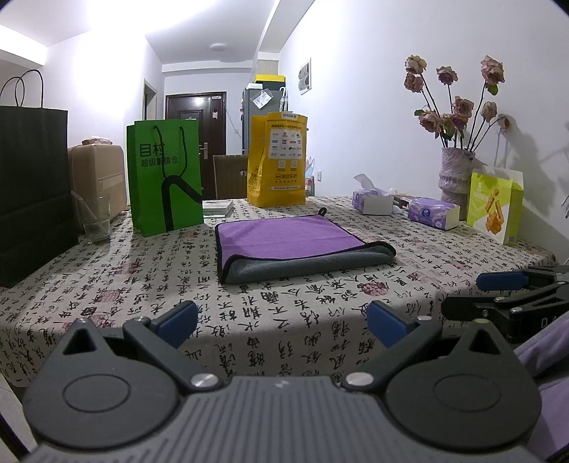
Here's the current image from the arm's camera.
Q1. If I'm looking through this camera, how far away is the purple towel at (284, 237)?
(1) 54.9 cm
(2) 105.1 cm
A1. 1

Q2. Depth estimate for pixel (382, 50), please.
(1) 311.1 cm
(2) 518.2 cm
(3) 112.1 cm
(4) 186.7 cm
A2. 3

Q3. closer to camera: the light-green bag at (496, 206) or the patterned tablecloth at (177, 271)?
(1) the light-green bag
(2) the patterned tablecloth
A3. 2

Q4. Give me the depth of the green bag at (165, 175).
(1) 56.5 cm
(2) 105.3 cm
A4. 1

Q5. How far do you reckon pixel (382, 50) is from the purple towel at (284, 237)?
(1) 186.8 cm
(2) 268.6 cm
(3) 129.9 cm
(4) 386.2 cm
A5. 3

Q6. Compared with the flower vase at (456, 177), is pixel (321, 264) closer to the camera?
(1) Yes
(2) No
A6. 1

